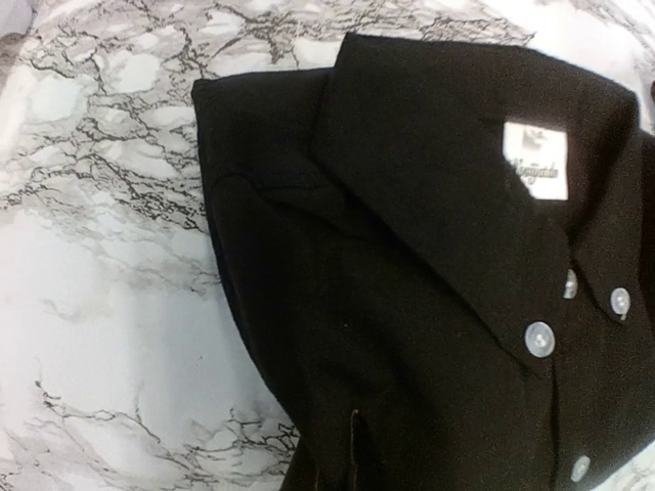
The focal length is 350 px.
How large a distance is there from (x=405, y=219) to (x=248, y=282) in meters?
0.054

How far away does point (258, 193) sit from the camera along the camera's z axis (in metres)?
0.114

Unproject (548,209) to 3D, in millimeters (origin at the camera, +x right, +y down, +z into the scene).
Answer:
(76, -15, 106)

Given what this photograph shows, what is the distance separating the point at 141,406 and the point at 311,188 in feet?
0.362

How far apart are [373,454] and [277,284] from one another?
0.201 ft

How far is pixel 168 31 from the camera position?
125 millimetres

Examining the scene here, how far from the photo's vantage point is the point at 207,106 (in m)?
0.120

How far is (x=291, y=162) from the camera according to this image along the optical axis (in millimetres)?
114

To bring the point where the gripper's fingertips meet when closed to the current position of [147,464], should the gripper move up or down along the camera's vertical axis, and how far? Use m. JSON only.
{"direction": "down", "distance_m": 0.039}

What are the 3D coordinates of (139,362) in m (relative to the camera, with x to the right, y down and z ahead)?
(-0.077, 0.044, 0.118)

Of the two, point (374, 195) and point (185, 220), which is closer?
point (374, 195)

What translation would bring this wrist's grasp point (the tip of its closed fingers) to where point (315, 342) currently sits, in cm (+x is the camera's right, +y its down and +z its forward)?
(-0.7, -2.4, 1.5)

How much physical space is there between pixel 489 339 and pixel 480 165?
0.172 ft

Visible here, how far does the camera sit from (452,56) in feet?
0.324

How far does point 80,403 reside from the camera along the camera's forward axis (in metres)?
0.111

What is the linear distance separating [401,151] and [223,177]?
6.2 centimetres

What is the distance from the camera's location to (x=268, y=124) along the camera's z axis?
0.378 feet

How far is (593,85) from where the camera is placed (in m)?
0.101

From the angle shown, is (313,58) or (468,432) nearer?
(468,432)

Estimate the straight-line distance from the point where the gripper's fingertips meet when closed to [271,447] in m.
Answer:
0.050

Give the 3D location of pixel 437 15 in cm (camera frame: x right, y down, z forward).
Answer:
(5.6, -12.7, 15.0)

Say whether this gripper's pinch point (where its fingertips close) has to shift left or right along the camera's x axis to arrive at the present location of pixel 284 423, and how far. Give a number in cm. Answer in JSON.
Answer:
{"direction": "left", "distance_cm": 2.1}

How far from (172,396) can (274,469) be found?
0.052 metres

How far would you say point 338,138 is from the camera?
0.106 metres
